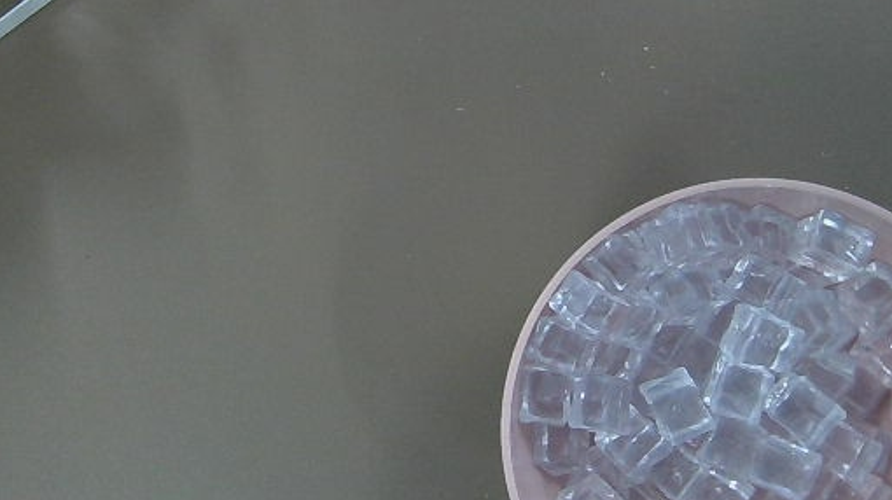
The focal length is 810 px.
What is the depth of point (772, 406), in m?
0.344
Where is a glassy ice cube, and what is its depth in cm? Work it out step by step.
Position in the image: (833, 245)
Edge pixels: (797, 227), (866, 262)
Size in pixels = √((866 - 797)² + (262 - 227)²) = 77 px
Physical size ≈ 3.0 cm
Distance = focal length × physical size / size in pixels = 810 × 3.0 / 77 = 31.6 cm
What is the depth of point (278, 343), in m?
0.424
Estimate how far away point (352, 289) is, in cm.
42.2
